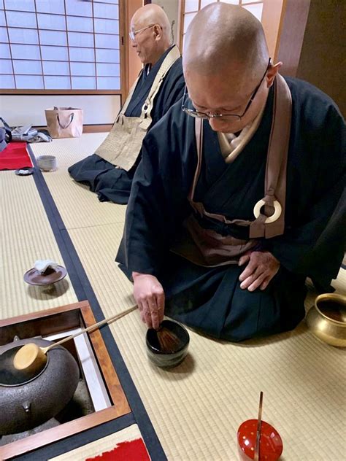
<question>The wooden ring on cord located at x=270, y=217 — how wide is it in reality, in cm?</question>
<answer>5.6 centimeters</answer>
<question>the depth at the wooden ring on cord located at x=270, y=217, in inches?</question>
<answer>41.4 inches</answer>
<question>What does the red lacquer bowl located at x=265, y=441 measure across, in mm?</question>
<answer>78 millimeters</answer>
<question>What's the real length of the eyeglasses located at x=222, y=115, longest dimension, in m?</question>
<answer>0.162 meters</answer>
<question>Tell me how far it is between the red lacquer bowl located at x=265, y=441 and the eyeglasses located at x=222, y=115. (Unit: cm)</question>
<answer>56.4 centimeters</answer>
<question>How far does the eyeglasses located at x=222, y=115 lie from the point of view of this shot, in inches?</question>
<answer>36.6 inches</answer>
